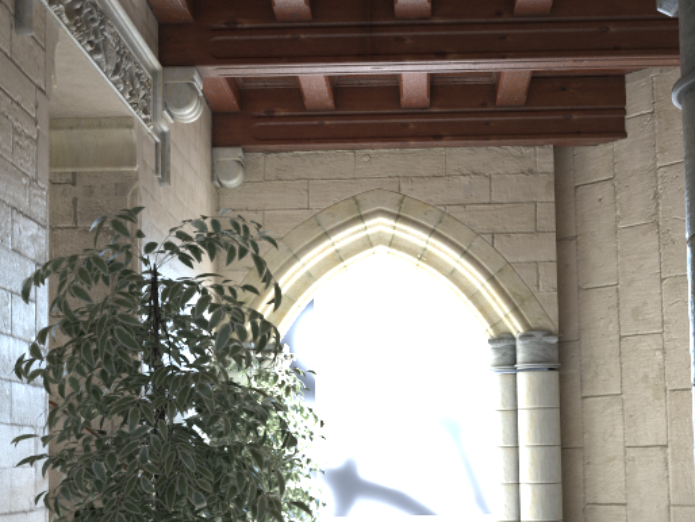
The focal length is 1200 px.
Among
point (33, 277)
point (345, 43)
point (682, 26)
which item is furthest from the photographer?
point (345, 43)

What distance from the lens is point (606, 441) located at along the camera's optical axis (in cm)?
726

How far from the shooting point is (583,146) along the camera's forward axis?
766cm

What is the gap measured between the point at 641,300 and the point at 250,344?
7.91ft

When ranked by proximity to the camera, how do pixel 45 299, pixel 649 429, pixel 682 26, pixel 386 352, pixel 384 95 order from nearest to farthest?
1. pixel 682 26
2. pixel 45 299
3. pixel 649 429
4. pixel 384 95
5. pixel 386 352

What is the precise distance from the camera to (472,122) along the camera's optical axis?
7.51m

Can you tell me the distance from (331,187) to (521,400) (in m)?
1.79

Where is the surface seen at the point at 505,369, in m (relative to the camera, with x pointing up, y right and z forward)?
(-0.68, 0.99, 7.49)

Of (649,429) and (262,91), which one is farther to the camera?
(262,91)

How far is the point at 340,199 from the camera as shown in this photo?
25.0 feet

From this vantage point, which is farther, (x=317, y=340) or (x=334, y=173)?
(x=317, y=340)

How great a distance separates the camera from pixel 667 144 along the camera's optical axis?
23.6ft

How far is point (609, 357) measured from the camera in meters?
7.32

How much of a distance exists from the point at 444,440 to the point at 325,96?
3112 mm

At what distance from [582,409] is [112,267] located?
4856 mm

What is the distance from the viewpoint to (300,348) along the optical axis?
934 cm

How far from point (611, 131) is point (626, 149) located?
143mm

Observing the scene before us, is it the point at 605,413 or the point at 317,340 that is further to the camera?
the point at 317,340

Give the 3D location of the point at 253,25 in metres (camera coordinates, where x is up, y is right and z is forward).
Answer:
(1.16, -0.46, 6.12)

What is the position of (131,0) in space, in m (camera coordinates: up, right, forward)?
(1.16, -0.96, 5.61)

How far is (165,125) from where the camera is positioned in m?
5.99

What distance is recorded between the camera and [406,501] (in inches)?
358

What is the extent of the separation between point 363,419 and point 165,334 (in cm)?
587
